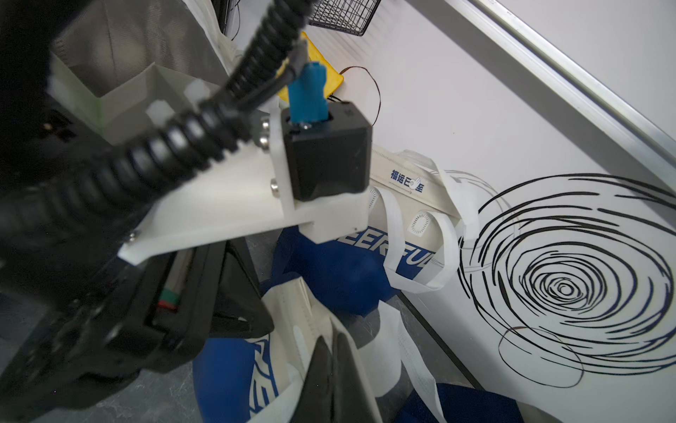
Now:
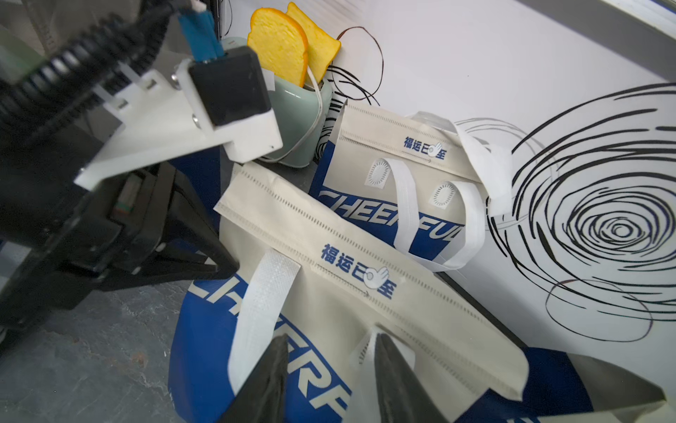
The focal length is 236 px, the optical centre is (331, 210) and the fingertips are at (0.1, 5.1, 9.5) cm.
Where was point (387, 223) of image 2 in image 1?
[370, 248]
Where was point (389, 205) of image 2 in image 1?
[373, 230]
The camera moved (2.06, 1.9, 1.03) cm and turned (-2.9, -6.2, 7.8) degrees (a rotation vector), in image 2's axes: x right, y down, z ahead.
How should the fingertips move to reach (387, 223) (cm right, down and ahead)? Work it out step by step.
Same point in image 1: (370, 248)
Lens distortion: small, but non-square pixels can throw off triangulation
Depth by eye ≈ 29.6 cm
Right of the camera ≈ 7.1 cm
Down from the camera ≈ 1.5 cm
From the fingertips = (right, down, depth) − fingertips = (7.1, 1.5, 29.6) − (0.1, 5.1, 9.5) = (7.0, -3.6, 20.1) cm
Between the fingers? no
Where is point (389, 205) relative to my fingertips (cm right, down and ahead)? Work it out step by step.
Same point in image 1: (373, 230)
Lens distortion: small, but non-square pixels can throw off triangulation
Depth by eye ≈ 28.1 cm
Right of the camera = (x − centre x) × depth ÷ focal length = (389 − 331) × 28.1 ÷ 236 = 6.9 cm
Down from the camera = (y − centre y) × depth ÷ focal length = (205 − 210) × 28.1 ÷ 236 = -0.6 cm
From the fingertips = (right, down, depth) − fingertips = (6.9, -0.6, 28.1) − (0.1, 5.1, 9.5) = (6.8, -5.7, 18.6) cm
Between the fingers? no
